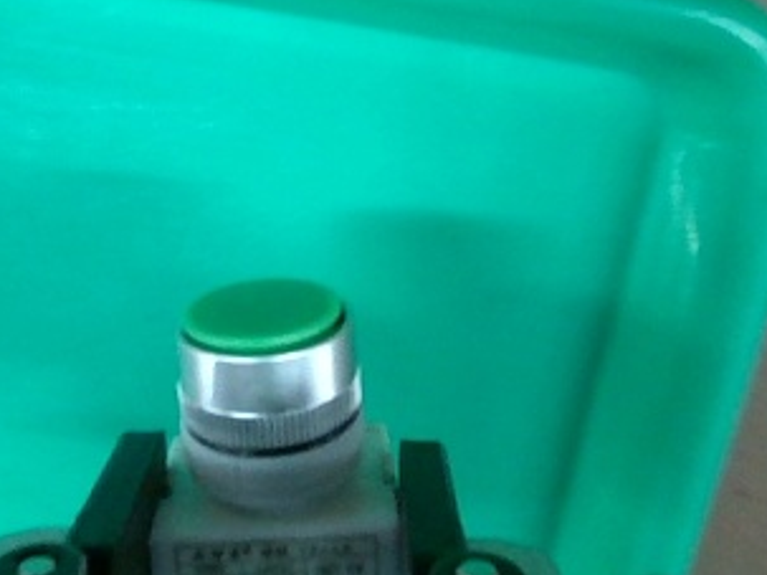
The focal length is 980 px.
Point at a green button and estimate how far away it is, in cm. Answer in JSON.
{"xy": [259, 315], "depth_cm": 15.0}
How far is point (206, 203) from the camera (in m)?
0.207
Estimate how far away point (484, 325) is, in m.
0.210
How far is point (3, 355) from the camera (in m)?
0.222
